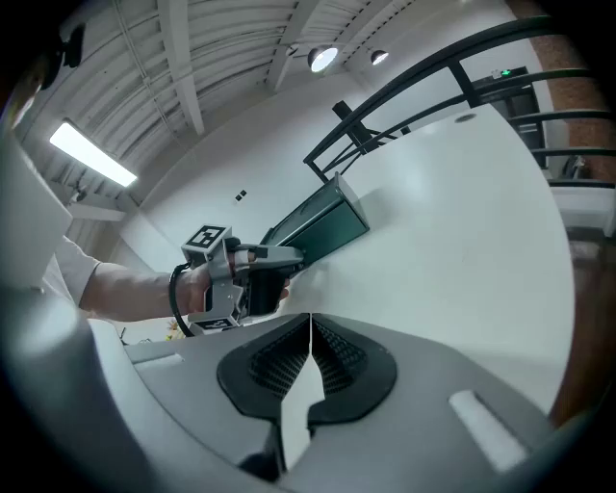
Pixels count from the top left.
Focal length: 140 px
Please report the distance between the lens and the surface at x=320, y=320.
3.8 inches.
